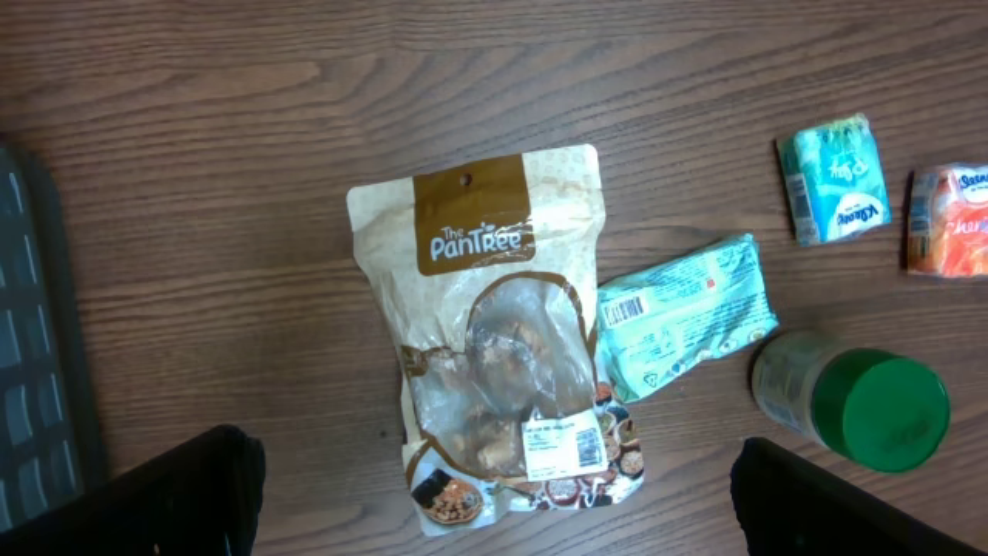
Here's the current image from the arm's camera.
**How deep is the snack pouch at column 474, row 233 relative to the fingertips, in the gripper's pointing direction?
A) 34.7 cm
B) 102.9 cm
C) 59.7 cm
D) 20.1 cm**
D)

**Ignoring left-right and up-down, how far ahead of the fingers along the approach axis is the packet at column 684, row 311?
A) 41.9 cm
B) 20.9 cm**
B)

**Tell me the sideways offset of the packet at column 684, row 311 relative to the end effector.
A) 12.1 cm right
B) 12.1 cm left**
A)

**Left/right offset of the snack pouch at column 474, row 233 with respect to the end effector, in cm?**
1.2 cm left

